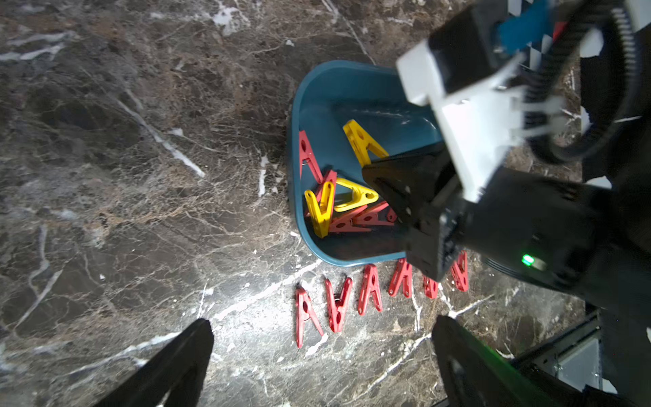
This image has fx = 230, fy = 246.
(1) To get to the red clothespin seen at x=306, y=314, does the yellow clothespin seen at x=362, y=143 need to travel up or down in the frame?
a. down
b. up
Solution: a
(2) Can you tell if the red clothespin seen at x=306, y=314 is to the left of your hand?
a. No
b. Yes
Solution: b
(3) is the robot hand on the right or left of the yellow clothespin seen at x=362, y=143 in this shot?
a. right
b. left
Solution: b
